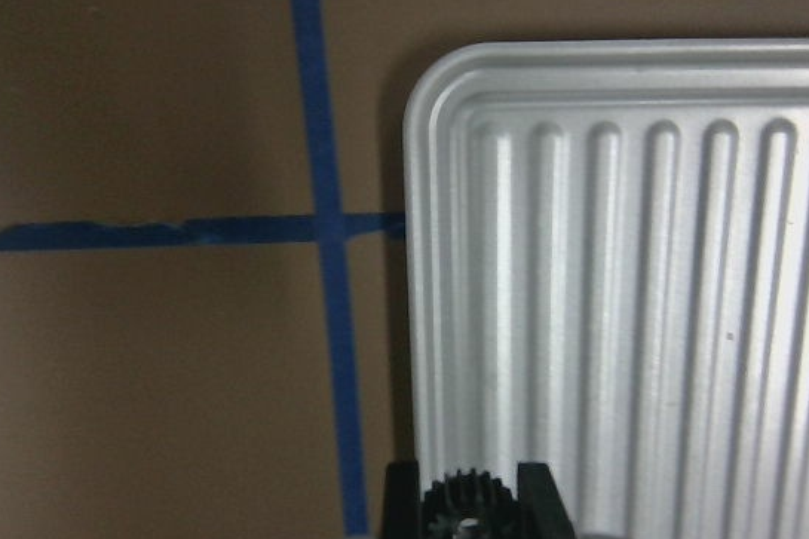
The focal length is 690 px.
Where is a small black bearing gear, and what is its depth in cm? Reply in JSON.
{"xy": [471, 511], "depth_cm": 14.5}
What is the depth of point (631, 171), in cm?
25.2
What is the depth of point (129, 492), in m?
0.29
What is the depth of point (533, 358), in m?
0.27
